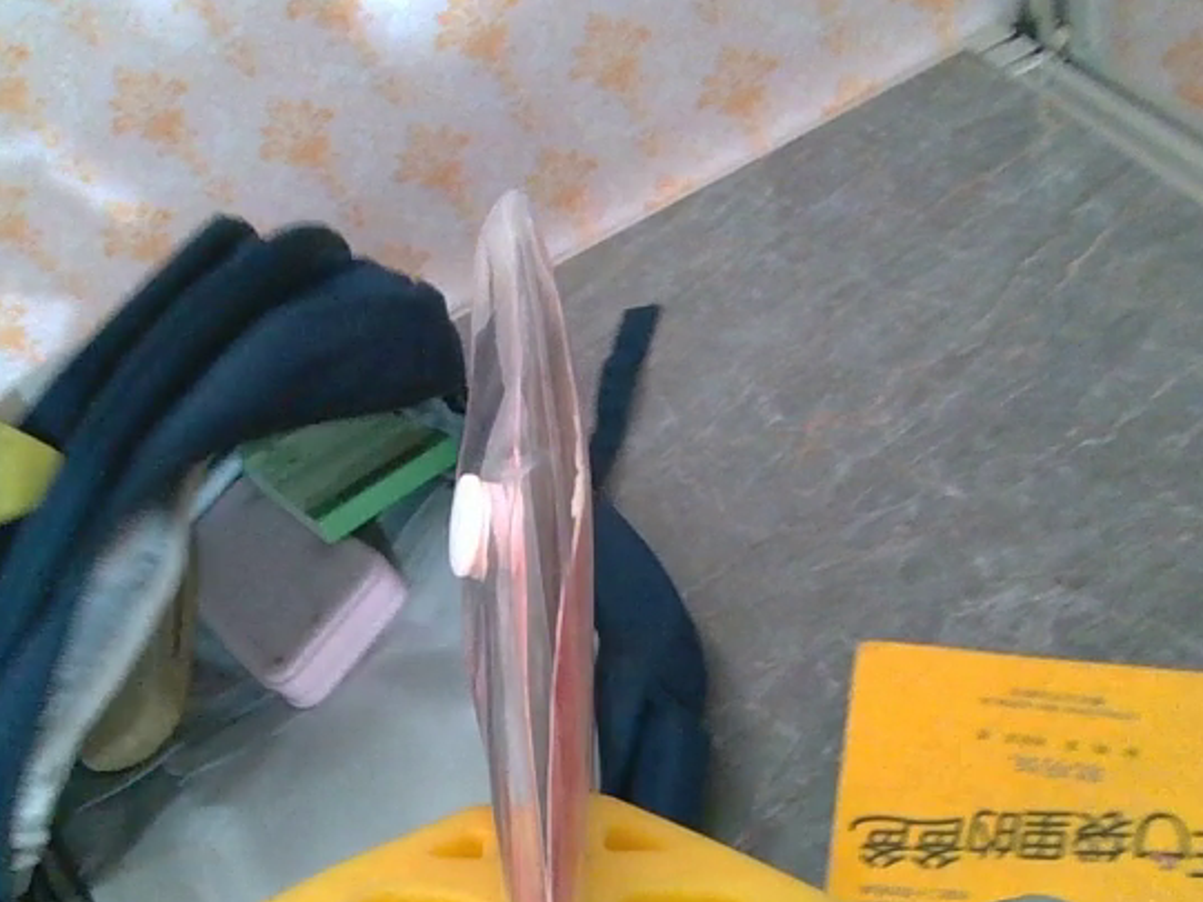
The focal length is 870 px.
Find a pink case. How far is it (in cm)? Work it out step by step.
Position in the image: (301, 605)
Endpoints: (230, 650), (320, 540)
Apparent size = sqrt((320 - 230)**2 + (650 - 540)**2) = 142 px
True size ~ 6.8 cm
Distance from the camera = focal length * true size / apparent size = 870 * 6.8 / 142 = 41.7 cm
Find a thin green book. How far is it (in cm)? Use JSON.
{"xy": [334, 472], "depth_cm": 44.3}
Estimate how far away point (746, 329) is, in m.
0.503
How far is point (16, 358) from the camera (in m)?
0.681
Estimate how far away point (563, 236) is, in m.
0.674
